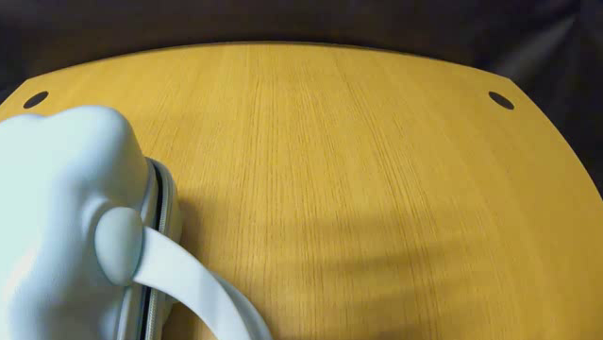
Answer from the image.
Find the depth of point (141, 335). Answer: 11 centimeters.
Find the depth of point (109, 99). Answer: 36 centimeters.
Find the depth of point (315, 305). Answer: 20 centimeters.
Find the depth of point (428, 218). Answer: 26 centimeters.
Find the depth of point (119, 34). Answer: 42 centimeters.
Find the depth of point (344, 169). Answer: 29 centimeters.
